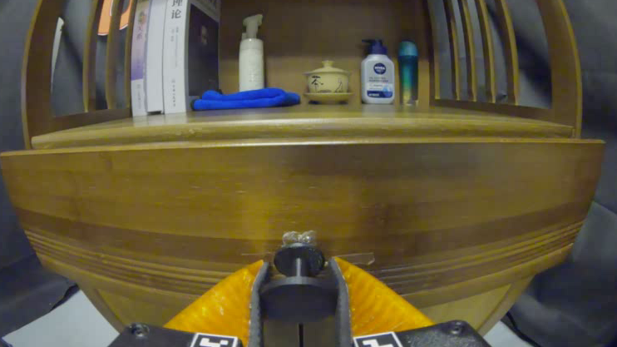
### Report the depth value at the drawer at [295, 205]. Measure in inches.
I'd estimate 5.3in.

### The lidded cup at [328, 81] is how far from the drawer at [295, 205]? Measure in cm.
Estimated: 33.3cm.

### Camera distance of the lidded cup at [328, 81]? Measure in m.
Estimated at 0.407m.

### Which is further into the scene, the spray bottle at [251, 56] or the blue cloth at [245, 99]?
That's the spray bottle.

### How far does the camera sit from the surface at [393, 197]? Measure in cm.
Close to 13.5cm.

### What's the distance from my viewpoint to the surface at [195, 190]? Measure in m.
Looks like 0.133m.

